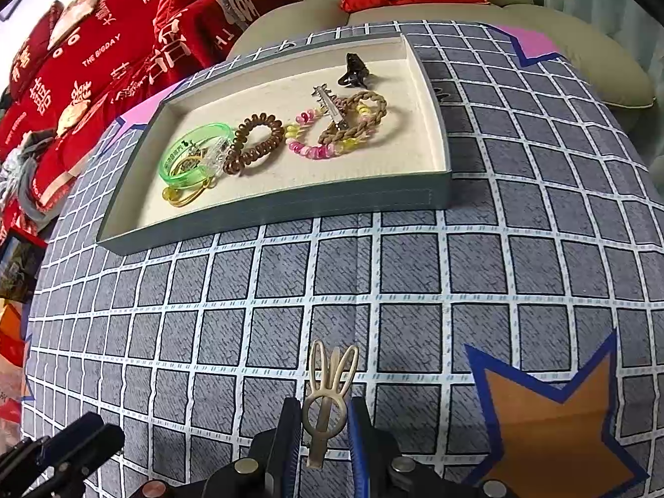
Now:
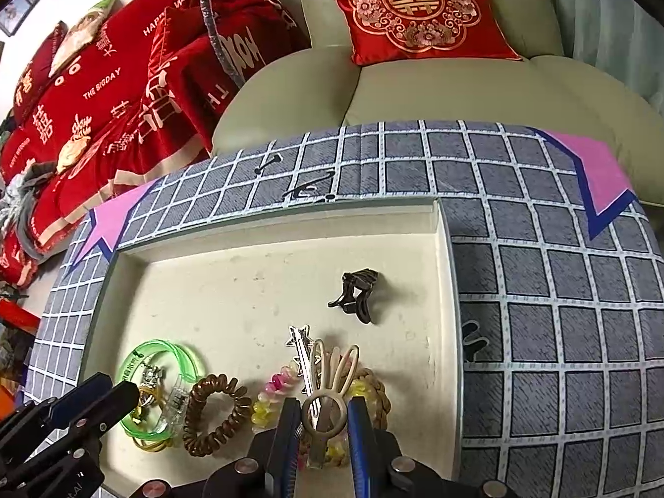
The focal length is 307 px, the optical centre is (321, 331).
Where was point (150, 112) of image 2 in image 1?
[162, 55]
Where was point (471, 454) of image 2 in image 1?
[455, 141]
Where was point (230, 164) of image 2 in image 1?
[253, 54]
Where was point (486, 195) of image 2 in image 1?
[441, 46]
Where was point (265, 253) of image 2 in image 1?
[289, 79]
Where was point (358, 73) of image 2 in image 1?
[347, 17]
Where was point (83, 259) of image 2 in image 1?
[114, 143]
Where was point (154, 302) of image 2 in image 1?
[196, 125]
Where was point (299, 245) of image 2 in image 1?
[314, 72]
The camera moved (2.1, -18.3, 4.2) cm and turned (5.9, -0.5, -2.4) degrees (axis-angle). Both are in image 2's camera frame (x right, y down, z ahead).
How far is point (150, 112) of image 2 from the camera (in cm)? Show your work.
Match in image 1: (162, 55)
Lens distortion: too large to triangulate
Estimated depth ≈ 52.9 cm
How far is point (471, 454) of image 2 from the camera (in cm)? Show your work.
Match in image 1: (455, 141)
Lens distortion: too large to triangulate
Estimated depth ≈ 14.4 cm
